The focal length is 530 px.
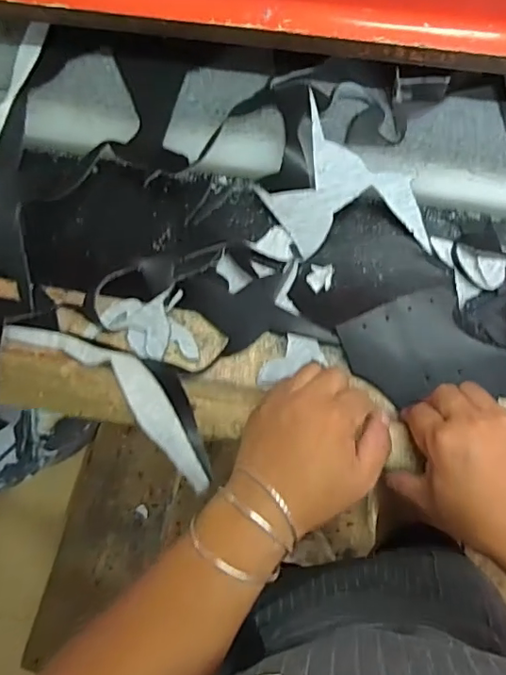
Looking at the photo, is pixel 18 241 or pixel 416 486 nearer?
pixel 416 486

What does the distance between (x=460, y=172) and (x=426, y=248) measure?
0.243ft

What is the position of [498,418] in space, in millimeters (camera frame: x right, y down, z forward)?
(164, 51, 346)

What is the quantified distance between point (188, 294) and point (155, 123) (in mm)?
166

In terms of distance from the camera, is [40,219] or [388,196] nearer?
[388,196]

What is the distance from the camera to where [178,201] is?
511mm

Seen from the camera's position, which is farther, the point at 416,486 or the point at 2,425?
the point at 2,425

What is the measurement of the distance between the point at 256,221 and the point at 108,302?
0.15 metres

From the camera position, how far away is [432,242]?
46.3cm

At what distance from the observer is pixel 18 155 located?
508 millimetres

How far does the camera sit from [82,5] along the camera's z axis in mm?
445

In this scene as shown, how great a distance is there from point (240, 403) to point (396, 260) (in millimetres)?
190

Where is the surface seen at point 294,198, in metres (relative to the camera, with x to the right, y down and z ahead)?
(0.039, -0.130, 0.469)

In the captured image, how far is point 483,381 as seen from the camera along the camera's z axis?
422 millimetres

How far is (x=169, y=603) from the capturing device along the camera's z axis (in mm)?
341

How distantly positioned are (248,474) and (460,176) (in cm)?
30.5

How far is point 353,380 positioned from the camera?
1.478 ft

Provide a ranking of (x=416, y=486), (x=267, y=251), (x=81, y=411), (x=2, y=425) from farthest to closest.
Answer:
(x=2, y=425)
(x=267, y=251)
(x=81, y=411)
(x=416, y=486)

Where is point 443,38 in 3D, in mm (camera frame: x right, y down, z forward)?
(154, -244, 384)

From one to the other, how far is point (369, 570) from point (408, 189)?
0.43m

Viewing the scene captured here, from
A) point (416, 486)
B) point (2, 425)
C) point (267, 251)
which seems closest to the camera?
point (416, 486)

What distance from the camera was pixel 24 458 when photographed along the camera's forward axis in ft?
3.83

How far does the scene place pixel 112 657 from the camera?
1.093ft
